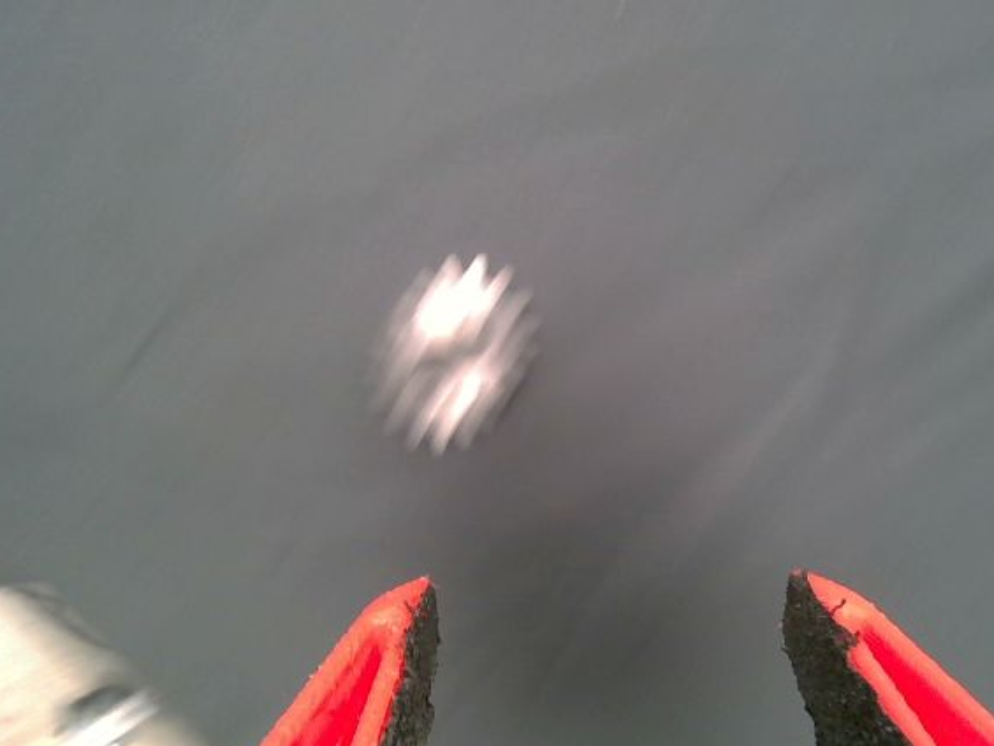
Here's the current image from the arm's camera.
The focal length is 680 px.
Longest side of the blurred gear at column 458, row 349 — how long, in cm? Roughly 6.3 cm
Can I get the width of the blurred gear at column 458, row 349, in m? Roughly 0.045 m
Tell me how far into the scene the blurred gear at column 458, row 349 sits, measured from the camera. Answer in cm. Roughly 21.5 cm
